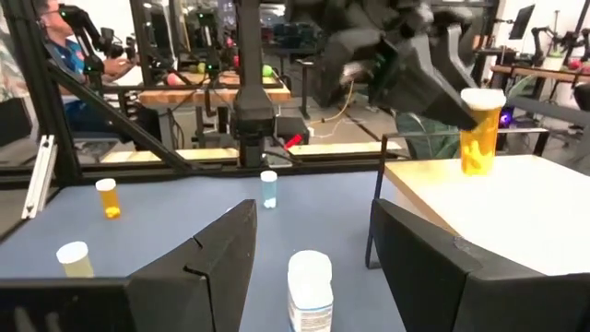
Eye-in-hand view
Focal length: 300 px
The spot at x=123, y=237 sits 0.44 m from the camera.
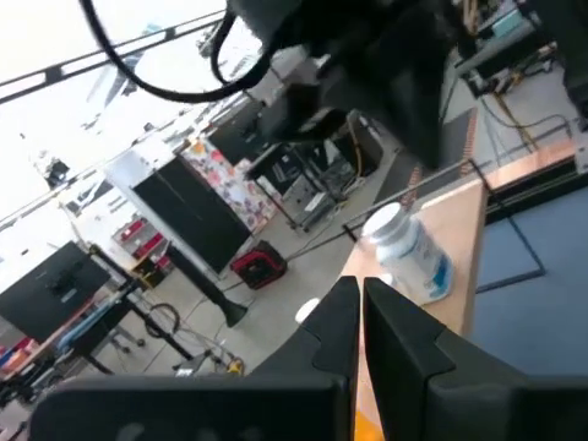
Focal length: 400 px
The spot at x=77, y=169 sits 4.03 m from the camera.
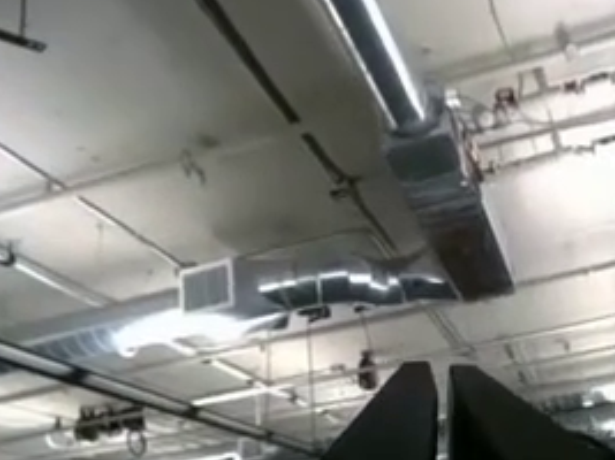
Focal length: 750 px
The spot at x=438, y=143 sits 2.38 m from the camera.
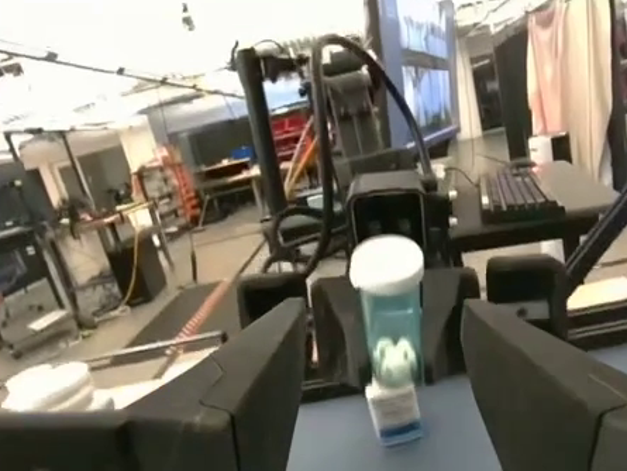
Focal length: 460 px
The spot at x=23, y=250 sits 3.82 m from the camera.
